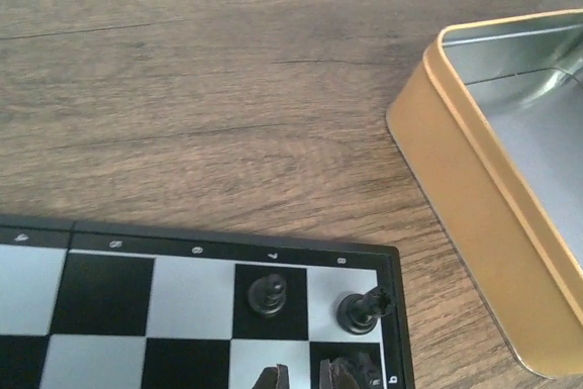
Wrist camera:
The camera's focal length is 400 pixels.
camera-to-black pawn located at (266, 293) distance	157 millimeters
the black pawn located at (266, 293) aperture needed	15 millimeters
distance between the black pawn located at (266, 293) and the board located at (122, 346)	56 millimeters
